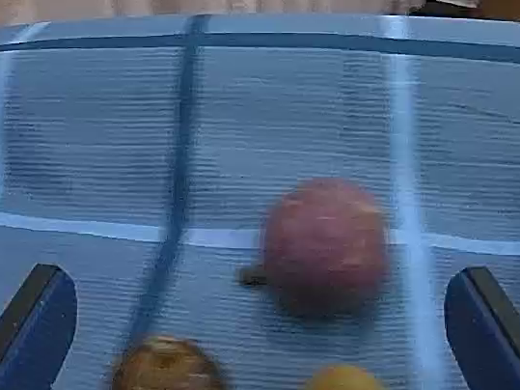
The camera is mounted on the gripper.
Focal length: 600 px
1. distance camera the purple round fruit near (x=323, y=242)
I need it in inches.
7.5 inches
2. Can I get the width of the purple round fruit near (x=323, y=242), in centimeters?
4.2 centimeters
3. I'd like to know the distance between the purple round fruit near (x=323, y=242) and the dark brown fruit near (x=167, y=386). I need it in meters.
0.068 meters
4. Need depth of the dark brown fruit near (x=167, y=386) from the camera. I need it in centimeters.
16.4 centimeters
